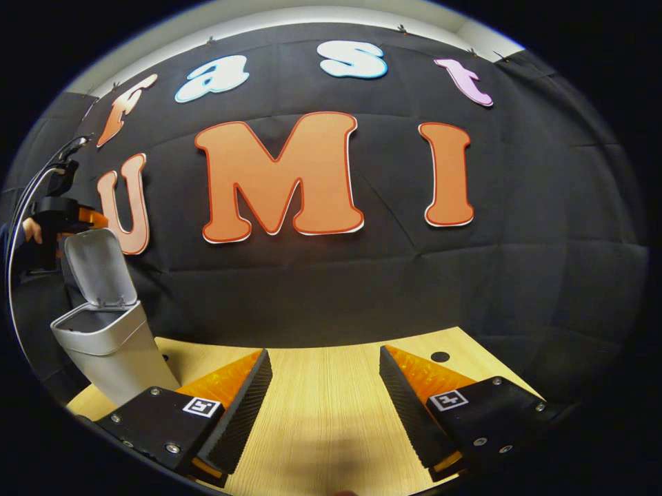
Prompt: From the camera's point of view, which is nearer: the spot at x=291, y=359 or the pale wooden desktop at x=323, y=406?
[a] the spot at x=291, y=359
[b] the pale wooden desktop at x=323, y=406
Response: [b] the pale wooden desktop at x=323, y=406

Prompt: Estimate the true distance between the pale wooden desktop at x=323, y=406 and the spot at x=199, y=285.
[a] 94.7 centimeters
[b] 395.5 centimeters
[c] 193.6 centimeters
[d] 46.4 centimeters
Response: [d] 46.4 centimeters

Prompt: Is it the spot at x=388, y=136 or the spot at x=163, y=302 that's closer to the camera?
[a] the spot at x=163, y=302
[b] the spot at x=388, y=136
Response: [b] the spot at x=388, y=136

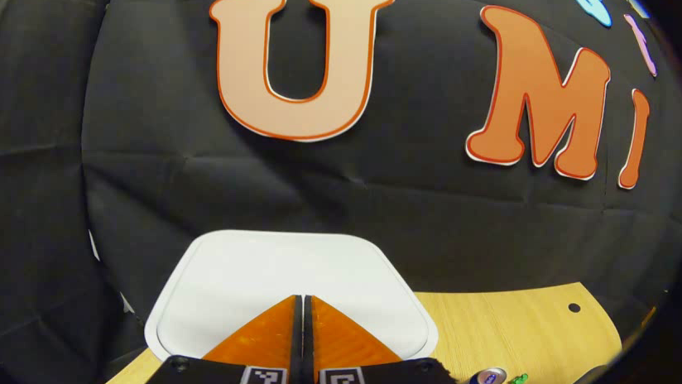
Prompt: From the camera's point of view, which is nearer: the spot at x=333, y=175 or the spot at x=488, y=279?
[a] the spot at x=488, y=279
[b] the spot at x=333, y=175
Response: [b] the spot at x=333, y=175

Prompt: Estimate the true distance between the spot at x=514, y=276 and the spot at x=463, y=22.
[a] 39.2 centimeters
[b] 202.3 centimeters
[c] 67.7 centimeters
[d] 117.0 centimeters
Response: [c] 67.7 centimeters

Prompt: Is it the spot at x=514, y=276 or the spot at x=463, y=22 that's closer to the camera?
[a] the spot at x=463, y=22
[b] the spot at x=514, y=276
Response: [a] the spot at x=463, y=22

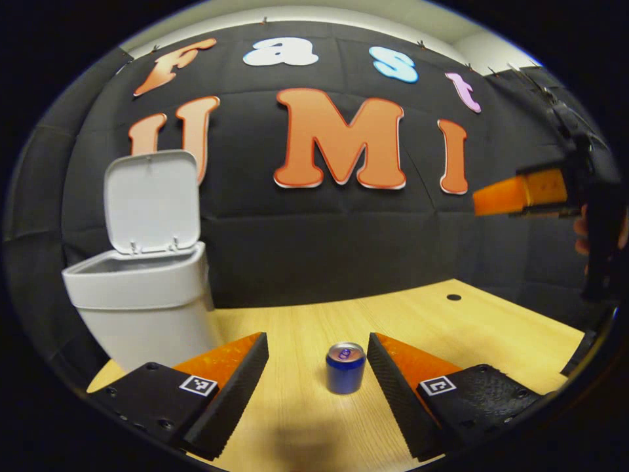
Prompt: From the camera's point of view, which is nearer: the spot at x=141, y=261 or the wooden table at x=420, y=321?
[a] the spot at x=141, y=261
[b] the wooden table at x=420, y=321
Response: [a] the spot at x=141, y=261

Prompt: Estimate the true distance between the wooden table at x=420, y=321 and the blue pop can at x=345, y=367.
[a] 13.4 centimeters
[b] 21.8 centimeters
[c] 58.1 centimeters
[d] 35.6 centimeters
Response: [d] 35.6 centimeters

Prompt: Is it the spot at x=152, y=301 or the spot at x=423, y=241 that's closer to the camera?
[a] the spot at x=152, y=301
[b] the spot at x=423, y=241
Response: [a] the spot at x=152, y=301

